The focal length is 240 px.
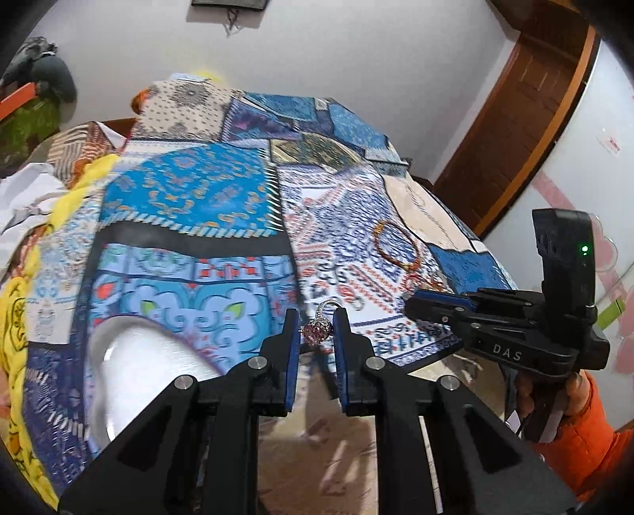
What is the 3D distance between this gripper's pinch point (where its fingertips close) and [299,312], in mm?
45

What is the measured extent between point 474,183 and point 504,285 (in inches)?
70.62

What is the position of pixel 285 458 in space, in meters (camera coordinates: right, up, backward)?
(-0.018, -0.113, -0.100)

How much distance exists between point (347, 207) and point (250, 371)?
0.751ft

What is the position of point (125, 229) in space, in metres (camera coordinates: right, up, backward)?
(-0.189, 0.025, -0.183)

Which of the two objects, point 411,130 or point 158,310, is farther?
point 411,130

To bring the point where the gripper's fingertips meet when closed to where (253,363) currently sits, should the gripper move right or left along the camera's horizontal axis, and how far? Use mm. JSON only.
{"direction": "left", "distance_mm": 22}

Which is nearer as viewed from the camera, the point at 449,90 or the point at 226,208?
the point at 226,208

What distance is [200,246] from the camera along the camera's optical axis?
0.730 ft

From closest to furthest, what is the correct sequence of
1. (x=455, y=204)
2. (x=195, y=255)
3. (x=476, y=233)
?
1. (x=195, y=255)
2. (x=476, y=233)
3. (x=455, y=204)

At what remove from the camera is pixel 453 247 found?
335 mm

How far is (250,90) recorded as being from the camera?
45.69 inches

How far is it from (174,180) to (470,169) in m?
2.180

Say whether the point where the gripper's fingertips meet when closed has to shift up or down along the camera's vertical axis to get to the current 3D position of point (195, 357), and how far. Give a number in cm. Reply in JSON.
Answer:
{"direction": "down", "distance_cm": 2.8}

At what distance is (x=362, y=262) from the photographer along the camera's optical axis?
217 millimetres

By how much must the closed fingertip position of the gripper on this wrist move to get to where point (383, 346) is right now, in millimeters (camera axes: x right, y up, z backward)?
(47, -30, -31)

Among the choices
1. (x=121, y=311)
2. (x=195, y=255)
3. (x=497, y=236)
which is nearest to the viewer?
(x=121, y=311)

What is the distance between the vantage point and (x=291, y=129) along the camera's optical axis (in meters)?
0.627

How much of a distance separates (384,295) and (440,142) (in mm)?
2250

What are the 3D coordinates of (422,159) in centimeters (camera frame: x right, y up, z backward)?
(97.1, 88.9, -199.6)

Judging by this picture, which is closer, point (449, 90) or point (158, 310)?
point (158, 310)

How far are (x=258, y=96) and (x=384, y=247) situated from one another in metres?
0.656

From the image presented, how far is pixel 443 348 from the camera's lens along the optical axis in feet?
0.536

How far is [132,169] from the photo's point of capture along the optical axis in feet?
0.743

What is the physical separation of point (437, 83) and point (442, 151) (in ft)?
2.425

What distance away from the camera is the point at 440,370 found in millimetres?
145

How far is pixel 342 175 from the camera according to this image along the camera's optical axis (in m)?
0.363
